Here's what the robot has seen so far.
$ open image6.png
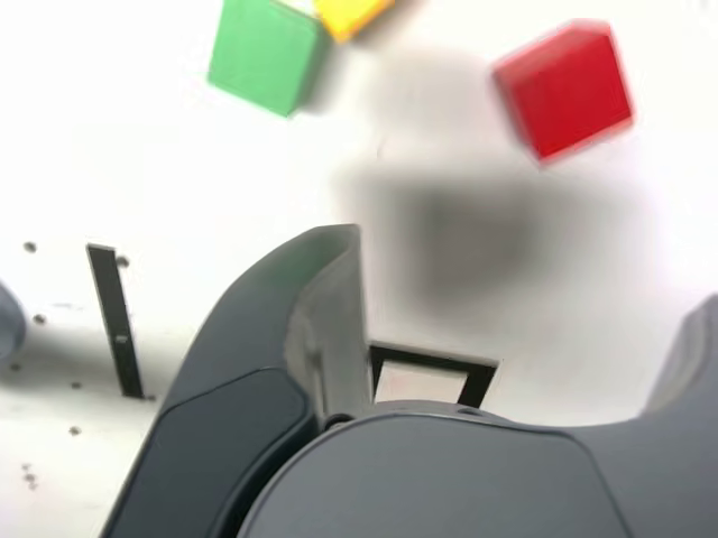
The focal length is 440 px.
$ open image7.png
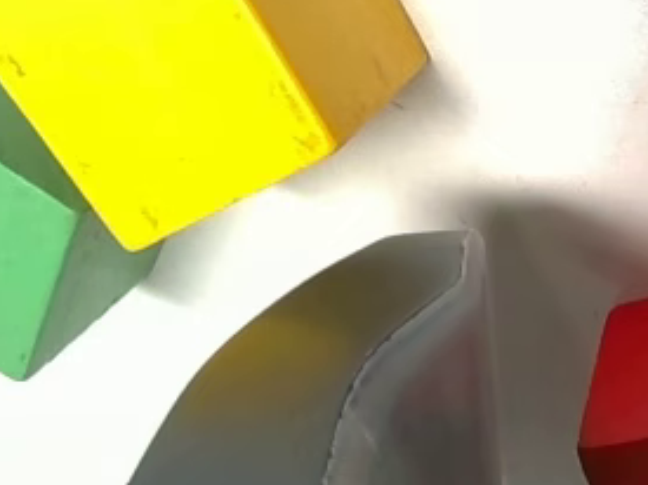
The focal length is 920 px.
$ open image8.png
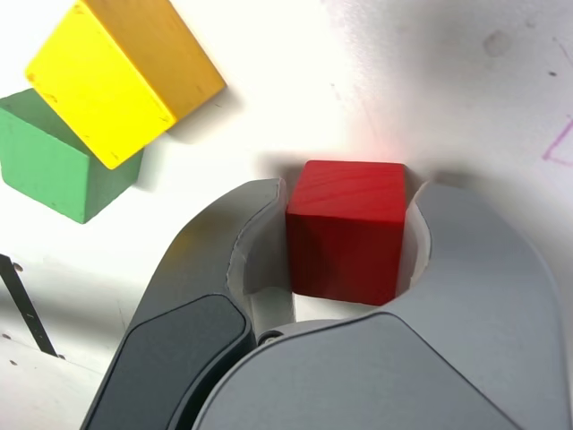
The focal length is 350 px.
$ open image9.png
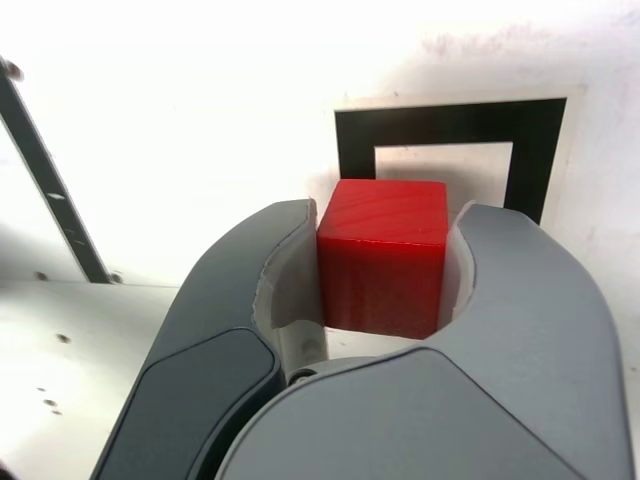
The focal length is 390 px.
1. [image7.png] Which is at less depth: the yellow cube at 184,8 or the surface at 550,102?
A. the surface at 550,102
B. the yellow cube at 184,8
B.
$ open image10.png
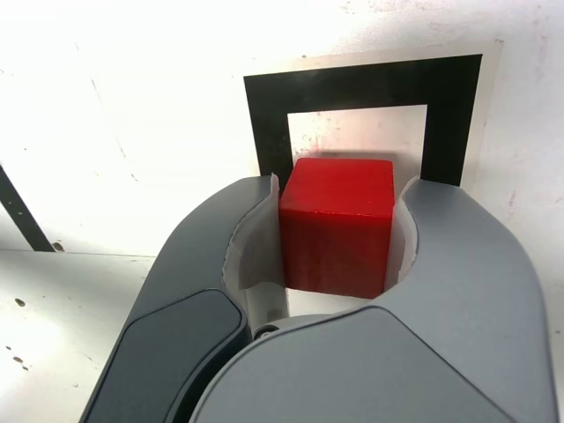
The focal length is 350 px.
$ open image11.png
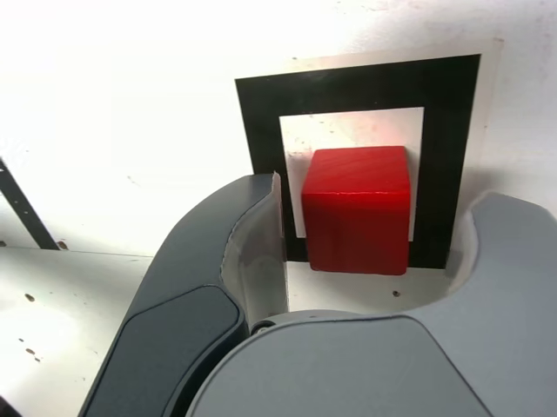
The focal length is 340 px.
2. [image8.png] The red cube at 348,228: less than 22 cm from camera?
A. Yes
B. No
A.
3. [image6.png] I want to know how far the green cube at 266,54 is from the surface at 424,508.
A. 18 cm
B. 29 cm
A.
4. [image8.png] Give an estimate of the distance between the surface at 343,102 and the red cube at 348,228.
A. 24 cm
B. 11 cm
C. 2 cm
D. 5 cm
D.
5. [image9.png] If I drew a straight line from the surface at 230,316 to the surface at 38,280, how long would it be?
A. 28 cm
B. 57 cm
A.
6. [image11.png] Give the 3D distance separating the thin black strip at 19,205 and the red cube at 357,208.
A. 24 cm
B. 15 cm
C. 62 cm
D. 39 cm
A.
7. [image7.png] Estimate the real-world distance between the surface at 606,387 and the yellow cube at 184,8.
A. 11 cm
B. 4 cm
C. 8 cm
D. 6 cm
C.
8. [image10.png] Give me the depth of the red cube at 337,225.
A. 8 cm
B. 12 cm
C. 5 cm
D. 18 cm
B.
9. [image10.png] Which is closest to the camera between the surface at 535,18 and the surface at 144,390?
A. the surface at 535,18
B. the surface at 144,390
B.
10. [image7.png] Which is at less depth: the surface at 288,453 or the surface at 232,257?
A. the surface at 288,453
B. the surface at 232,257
A.
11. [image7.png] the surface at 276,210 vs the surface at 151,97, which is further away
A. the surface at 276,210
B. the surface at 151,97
A.
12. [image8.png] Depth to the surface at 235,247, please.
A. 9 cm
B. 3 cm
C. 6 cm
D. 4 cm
A.
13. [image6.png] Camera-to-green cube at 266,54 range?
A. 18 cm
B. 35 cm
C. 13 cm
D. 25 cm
A.
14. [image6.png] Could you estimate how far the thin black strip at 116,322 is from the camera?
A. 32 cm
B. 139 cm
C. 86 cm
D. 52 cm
A.
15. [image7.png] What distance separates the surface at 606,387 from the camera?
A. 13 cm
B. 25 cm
A.
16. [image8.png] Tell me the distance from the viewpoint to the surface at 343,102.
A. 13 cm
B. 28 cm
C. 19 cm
A.
